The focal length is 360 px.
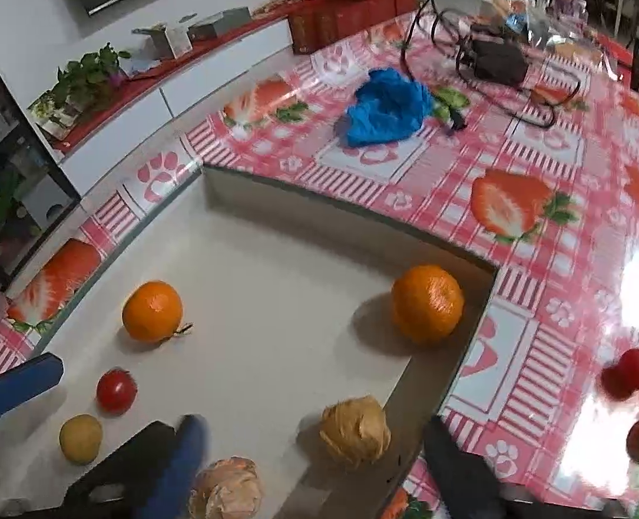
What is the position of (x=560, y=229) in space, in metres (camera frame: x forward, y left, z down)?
(0.212, -0.166, -0.028)

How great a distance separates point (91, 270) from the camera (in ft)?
0.77

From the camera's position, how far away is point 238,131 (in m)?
0.31

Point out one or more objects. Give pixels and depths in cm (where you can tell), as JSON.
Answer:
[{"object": "tray wall", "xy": [450, 370]}, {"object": "pale wrapped ball", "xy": [227, 492], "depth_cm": 11.4}, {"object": "brown wrapped ball", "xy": [354, 432], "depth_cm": 12.9}]

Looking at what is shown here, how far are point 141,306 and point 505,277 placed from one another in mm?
204

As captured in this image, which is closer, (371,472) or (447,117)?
(371,472)

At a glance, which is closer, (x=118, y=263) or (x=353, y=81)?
(x=118, y=263)

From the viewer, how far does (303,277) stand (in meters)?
0.21

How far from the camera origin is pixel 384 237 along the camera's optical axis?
0.20m

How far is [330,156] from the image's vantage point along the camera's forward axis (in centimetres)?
28.8

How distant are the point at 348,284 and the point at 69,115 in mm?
1596

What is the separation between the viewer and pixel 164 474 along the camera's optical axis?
71 millimetres

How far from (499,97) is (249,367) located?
0.37 m

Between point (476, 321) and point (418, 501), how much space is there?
0.08 m

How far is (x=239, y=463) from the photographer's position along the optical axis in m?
0.13

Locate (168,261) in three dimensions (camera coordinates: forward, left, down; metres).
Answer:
(0.236, 0.104, -0.001)

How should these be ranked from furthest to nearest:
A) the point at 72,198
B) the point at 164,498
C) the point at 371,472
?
the point at 72,198 > the point at 371,472 > the point at 164,498

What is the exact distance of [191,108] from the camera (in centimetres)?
155.9
